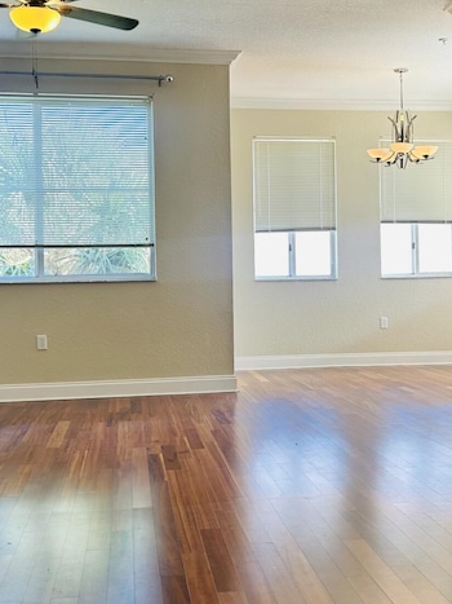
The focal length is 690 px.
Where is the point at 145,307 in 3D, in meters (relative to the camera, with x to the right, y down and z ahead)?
(-0.69, 0.04, 5.97)

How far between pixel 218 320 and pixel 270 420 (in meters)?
1.54

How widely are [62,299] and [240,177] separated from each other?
2.63 metres

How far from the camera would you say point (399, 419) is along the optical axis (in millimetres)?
4581

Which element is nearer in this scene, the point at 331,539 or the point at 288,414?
the point at 331,539

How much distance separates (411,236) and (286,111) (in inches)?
79.7

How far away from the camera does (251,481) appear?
3.23 meters

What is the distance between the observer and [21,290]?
5.86 meters

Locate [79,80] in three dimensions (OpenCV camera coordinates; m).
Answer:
(-1.25, -1.89, 5.86)

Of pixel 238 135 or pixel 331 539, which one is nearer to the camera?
pixel 331 539

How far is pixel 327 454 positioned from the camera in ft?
12.2

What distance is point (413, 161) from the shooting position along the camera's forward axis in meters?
6.85

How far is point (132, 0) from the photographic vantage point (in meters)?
4.74

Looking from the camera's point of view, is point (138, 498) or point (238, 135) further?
point (238, 135)

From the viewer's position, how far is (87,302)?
5923 mm

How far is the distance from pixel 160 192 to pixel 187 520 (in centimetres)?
373

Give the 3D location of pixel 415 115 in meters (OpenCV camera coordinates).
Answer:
(2.12, -2.09, 7.54)

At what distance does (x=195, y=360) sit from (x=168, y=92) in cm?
233

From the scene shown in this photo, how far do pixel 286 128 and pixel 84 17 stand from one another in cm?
389

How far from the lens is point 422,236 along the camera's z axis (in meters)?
7.87

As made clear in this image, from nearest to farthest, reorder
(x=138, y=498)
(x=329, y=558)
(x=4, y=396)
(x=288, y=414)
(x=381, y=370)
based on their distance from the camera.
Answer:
1. (x=329, y=558)
2. (x=138, y=498)
3. (x=288, y=414)
4. (x=4, y=396)
5. (x=381, y=370)

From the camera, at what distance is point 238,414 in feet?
16.3

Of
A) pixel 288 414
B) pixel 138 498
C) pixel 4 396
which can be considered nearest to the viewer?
pixel 138 498
